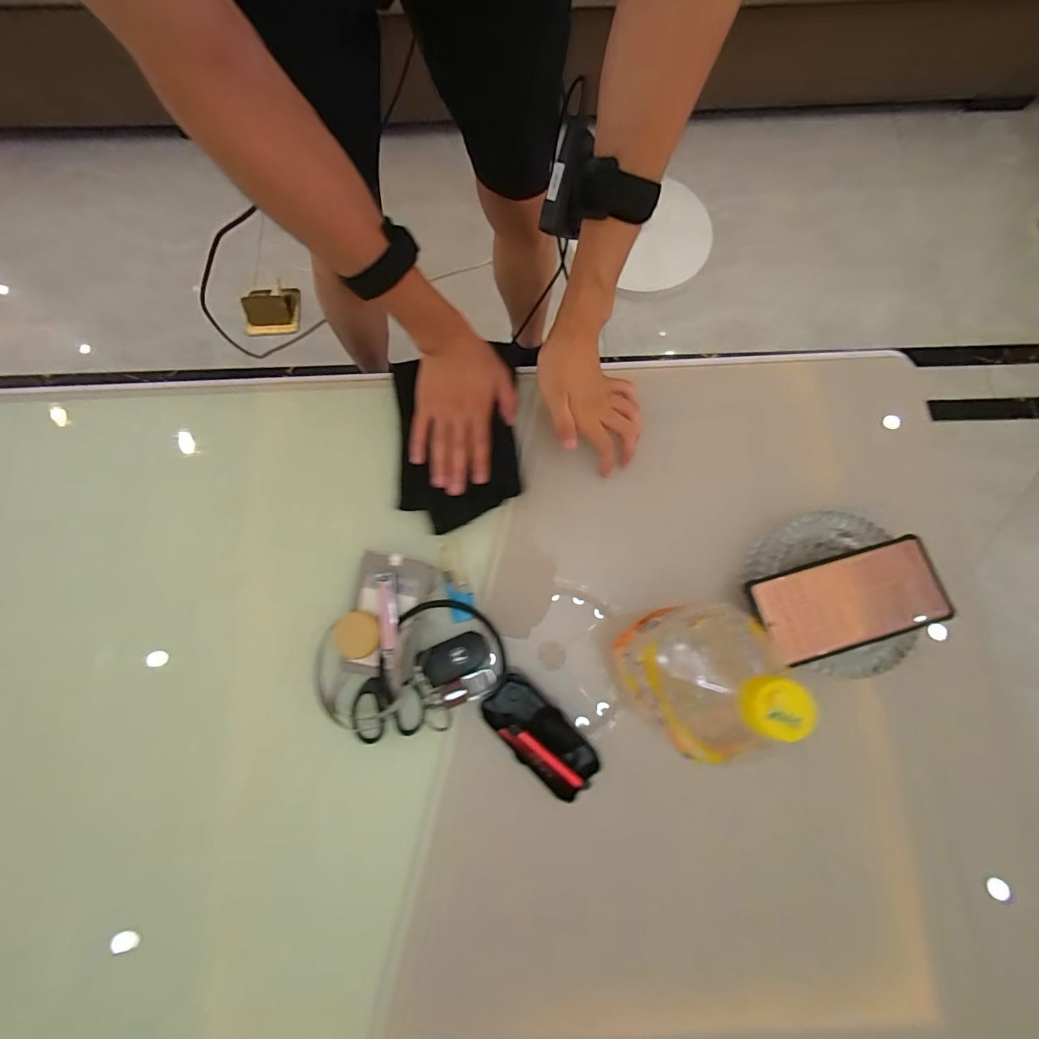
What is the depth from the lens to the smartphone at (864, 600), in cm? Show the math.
Opposite edges: (764, 628), (937, 574)
Real size parallel to the image plane ≈ 15.9 cm
Apparent size = sqrt((937 - 764)^2 + (628 - 574)^2) = 181 px
Focal length ≈ 450 px
Distance from the camera = focal length * real size / apparent size = 450 * 15.9 / 181 = 39.5 cm
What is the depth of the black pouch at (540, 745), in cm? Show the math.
Opposite edges: (493, 690), (589, 786)
Real size parallel to the image plane ≈ 11.8 cm
Apparent size = sqrt((589 - 493)^2 + (786 - 690)^2) = 136 px
Distance from the camera = focal length * real size / apparent size = 450 * 11.8 / 136 = 39.0 cm
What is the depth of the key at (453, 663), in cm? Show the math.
Opposite edges: (421, 673), (487, 643)
Real size parallel to the image plane ≈ 6.6 cm
Apparent size = sqrt((487 - 421)^2 + (673 - 643)^2) = 72 px
Distance from the camera = focal length * real size / apparent size = 450 * 6.6 / 72 = 41.2 cm
